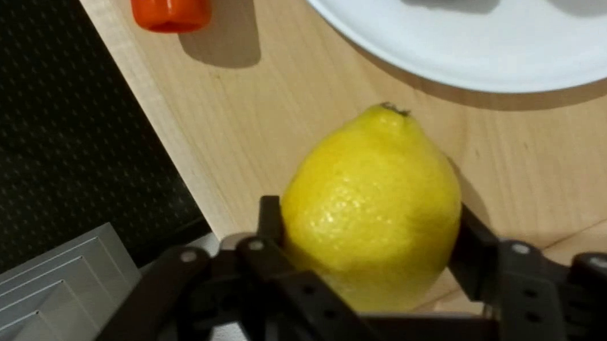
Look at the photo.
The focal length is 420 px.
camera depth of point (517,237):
22.1 centimetres.
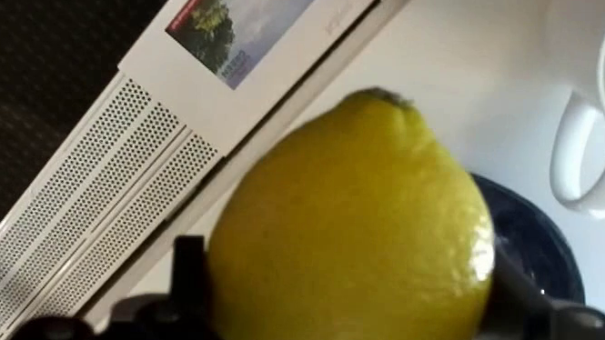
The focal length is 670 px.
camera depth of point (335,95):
39.0 centimetres.
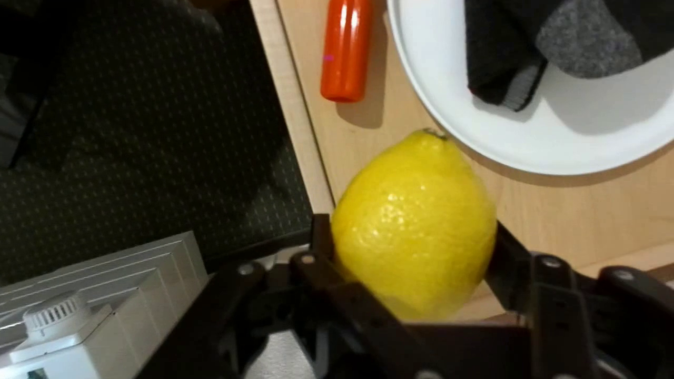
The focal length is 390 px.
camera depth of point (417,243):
13.2 centimetres.
